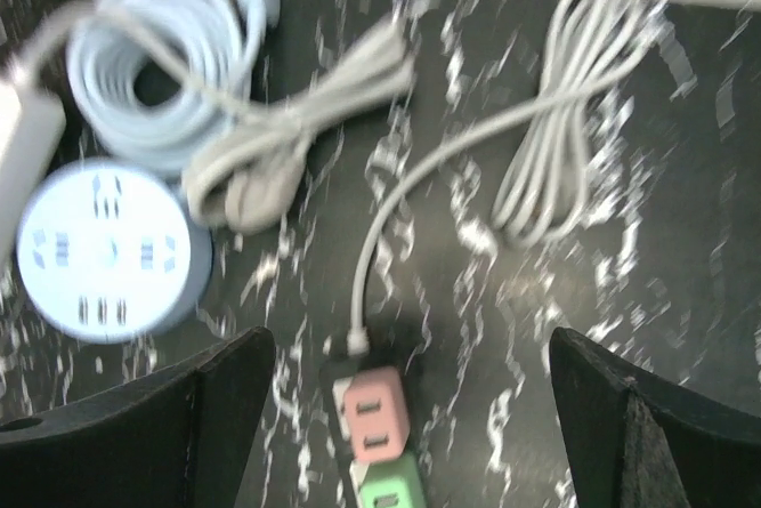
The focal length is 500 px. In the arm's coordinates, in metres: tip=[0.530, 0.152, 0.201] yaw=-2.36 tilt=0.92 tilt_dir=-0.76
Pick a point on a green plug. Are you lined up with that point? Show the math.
Green plug: pixel (391, 490)
Where the gripper would land if lowered vertically: (430, 318)
Error right in the picture ≈ -0.019 m
Error up in the picture ≈ -0.086 m
Picture right, in the arm's axes = (cos(yaw), sin(yaw)) = (cos(-2.36), sin(-2.36)) = (-0.710, -0.704)
Picture up, in the arm's axes = (-sin(yaw), cos(yaw)) = (0.704, -0.710)
Move = error right × picture right + error up × picture up = -0.019 × (-0.710, -0.704) + (-0.086) × (0.704, -0.710) = (-0.047, 0.074) m
Goal = tip + move = (0.530, 0.152) + (-0.047, 0.074) = (0.483, 0.226) m
Length of the move = √((-0.047)² + 0.074²) = 0.088 m
Lined up (within 0.02 m)? 0.088 ≥ 0.02, so no
